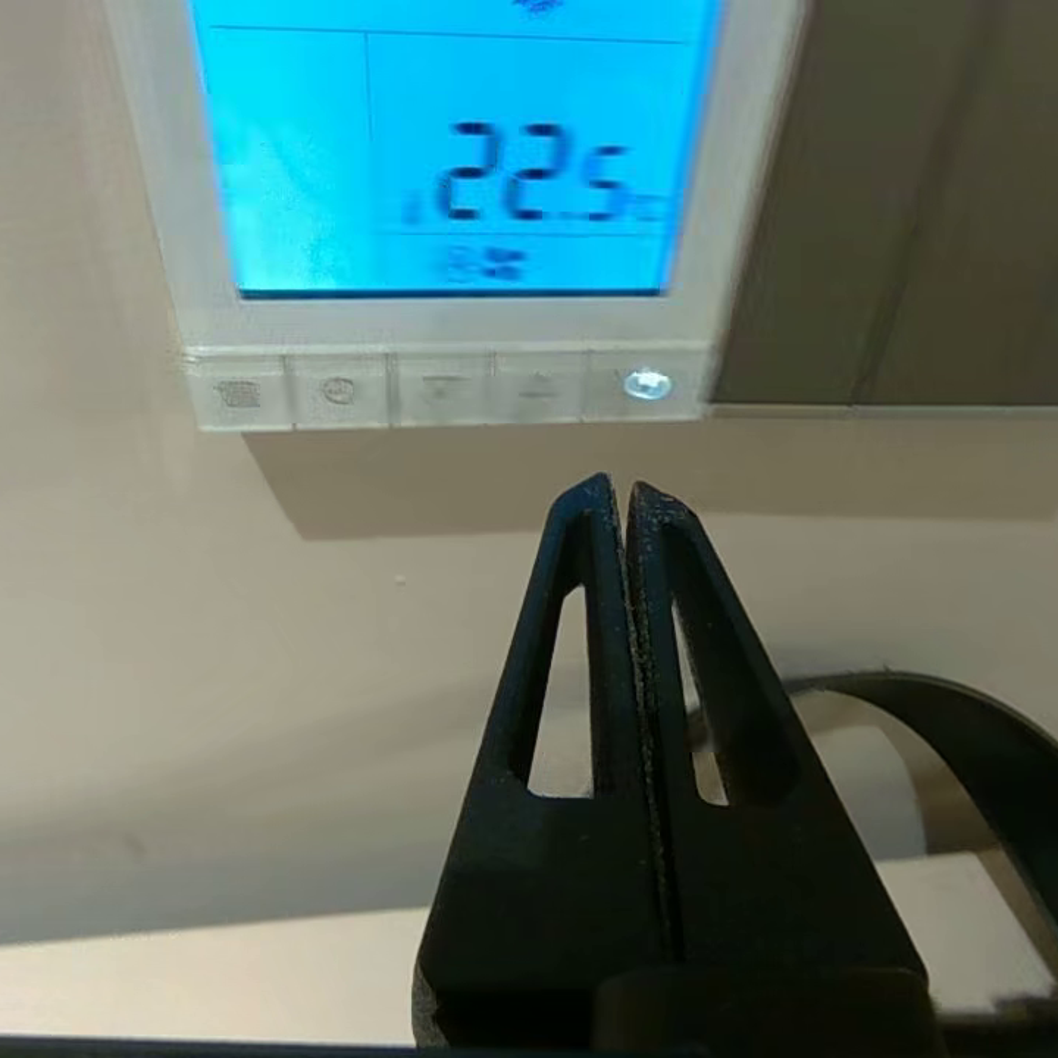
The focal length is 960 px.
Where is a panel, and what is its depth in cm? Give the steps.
Pixel: (748, 175)
Edge pixels: (153, 216), (756, 216)
Size in pixels = 756 - 153 = 603 px
Physical size ~ 8.7 cm
Depth = focal length * physical size / size in pixels = 960 * 8.7 / 603 = 13.9 cm
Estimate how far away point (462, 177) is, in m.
0.14
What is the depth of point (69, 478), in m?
0.18
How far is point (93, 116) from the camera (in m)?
0.14
